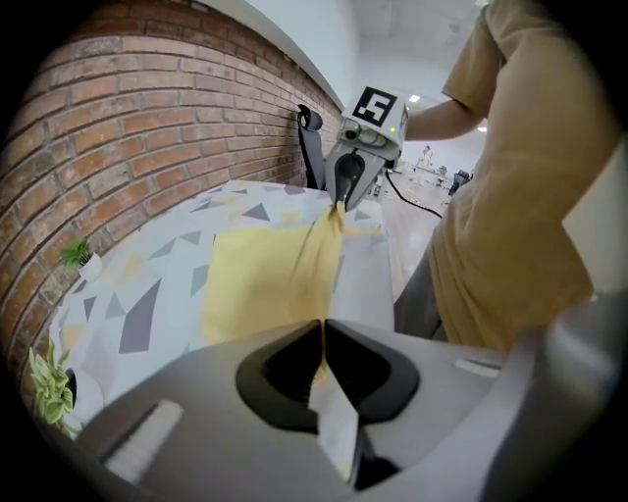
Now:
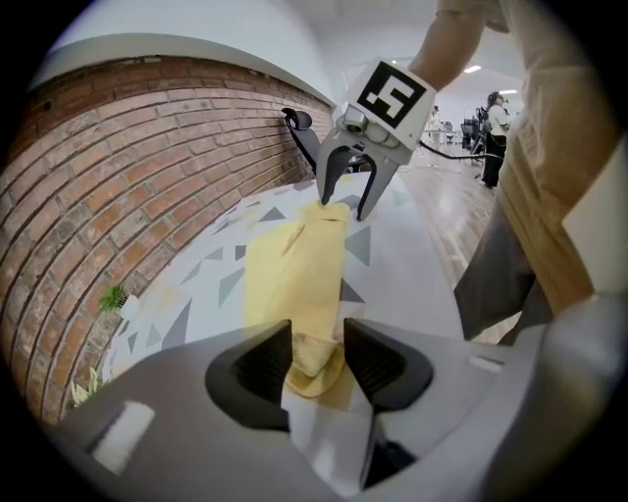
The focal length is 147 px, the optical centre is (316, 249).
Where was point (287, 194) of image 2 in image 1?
[277, 194]
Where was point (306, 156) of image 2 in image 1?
[304, 156]
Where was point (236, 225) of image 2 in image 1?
[219, 209]
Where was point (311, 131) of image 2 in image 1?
[317, 134]
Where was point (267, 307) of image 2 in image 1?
[240, 309]
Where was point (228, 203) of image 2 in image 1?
[214, 181]
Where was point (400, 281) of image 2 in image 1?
[355, 312]
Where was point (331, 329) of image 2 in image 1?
hidden
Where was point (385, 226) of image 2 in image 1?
[355, 260]
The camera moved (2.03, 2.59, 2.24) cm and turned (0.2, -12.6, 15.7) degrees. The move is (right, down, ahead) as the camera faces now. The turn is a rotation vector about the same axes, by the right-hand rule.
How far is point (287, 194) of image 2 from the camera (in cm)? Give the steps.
Match in image 1: (277, 194)
Lens distortion: small
Corrected for the turn = (277, 194) rotated by (-0.2, 12.6, -15.7) degrees = (297, 205)
Disparity in y = 205 - 194 = 11 px
Pixels from centre = 205 - 249 = -44 px
Depth = (focal length × move down - pixels from centre × move ahead) / disparity = (147 × 2.59 - (-44) × 2.24) / 11 = (380.73 - (-98.56)) / 11 = 479.29 / 11 = 43.6 cm
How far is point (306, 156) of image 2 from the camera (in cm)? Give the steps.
Match in image 1: (304, 156)
Lens distortion: too large to triangulate
Depth ≈ 79.3 cm
